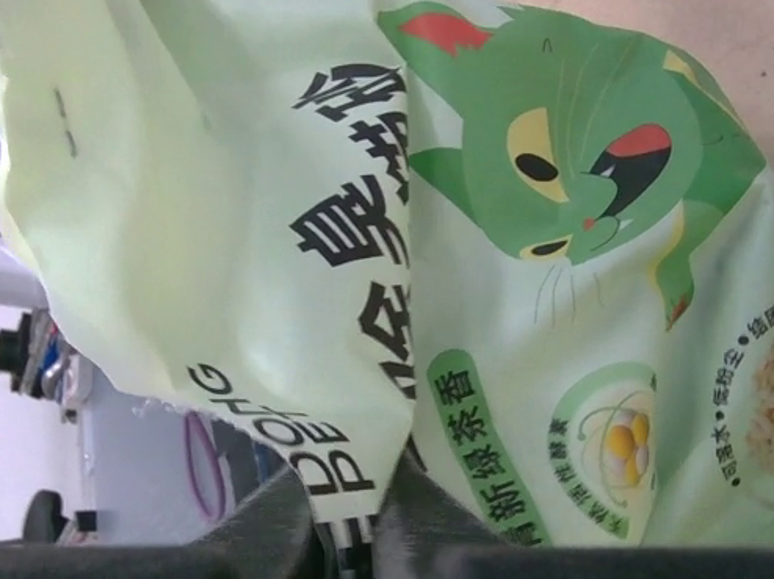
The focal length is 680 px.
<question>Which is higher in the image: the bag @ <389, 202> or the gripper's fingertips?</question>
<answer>The bag @ <389, 202>.</answer>
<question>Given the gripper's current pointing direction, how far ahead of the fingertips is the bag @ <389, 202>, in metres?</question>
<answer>0.022 m.</answer>
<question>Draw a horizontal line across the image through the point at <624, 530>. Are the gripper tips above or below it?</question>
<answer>Above.</answer>
